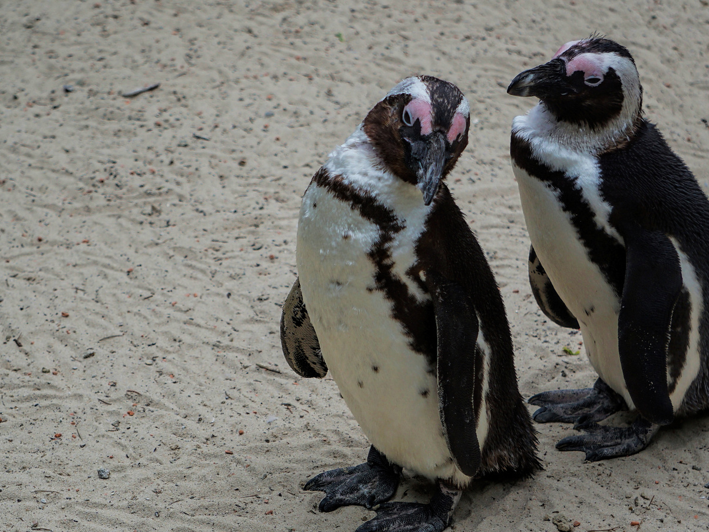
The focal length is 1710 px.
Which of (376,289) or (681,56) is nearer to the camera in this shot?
(376,289)

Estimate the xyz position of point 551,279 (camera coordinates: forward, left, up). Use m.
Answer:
(7.09, -0.81, -0.05)

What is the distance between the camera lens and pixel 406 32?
47.1 feet

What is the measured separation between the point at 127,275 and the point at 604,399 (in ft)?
10.3

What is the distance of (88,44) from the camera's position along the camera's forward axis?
13975 mm

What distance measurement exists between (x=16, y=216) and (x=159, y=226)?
36.9 inches

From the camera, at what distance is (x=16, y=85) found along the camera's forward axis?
1309cm

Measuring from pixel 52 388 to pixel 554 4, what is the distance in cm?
810

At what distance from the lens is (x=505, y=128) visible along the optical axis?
12.6m

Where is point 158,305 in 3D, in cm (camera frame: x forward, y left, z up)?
(937, 108, -22)

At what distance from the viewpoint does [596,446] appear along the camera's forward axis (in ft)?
24.2

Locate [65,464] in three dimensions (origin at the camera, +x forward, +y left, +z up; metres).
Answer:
(7.34, 1.25, -0.86)

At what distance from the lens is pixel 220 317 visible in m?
9.24

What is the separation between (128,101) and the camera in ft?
41.9

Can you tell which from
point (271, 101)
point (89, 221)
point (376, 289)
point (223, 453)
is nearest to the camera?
point (376, 289)

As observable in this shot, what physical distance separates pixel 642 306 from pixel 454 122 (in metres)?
1.34

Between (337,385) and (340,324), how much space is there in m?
0.70

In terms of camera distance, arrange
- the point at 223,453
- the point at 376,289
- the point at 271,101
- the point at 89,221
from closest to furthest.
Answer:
the point at 376,289 → the point at 223,453 → the point at 89,221 → the point at 271,101

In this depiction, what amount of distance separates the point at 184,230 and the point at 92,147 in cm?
172

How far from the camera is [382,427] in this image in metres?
6.40

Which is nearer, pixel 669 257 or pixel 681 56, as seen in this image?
pixel 669 257

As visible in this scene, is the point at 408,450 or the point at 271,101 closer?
the point at 408,450

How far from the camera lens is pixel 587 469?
721 cm
